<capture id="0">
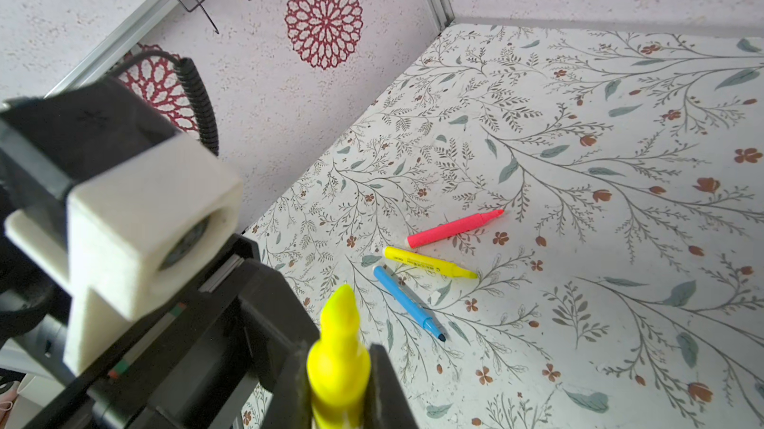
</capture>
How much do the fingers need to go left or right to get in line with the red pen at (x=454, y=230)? Right by 5.7 inches
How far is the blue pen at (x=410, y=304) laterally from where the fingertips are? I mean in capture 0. Right by 3.3 inches
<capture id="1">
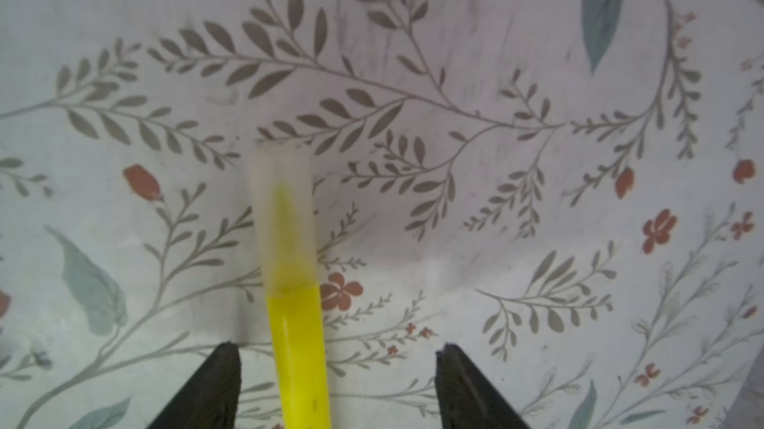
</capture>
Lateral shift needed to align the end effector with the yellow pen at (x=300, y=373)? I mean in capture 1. Left by 0.4 inches
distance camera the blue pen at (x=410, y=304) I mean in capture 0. Approximately 14.4 inches
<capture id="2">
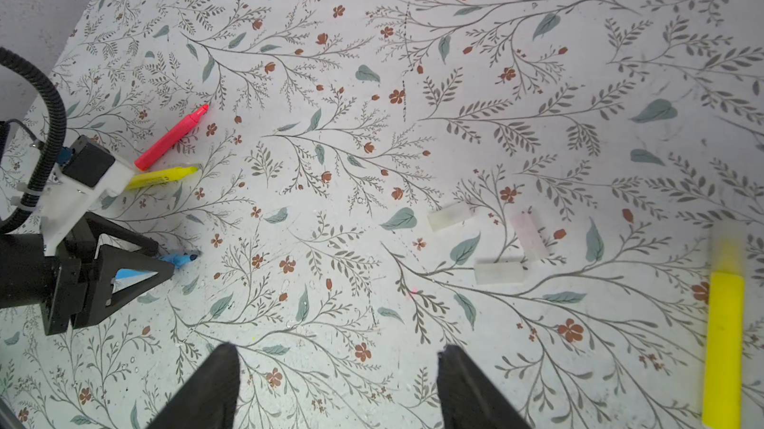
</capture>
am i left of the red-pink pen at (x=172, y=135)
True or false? False
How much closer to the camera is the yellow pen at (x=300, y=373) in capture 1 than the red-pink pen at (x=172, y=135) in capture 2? 12.3 inches
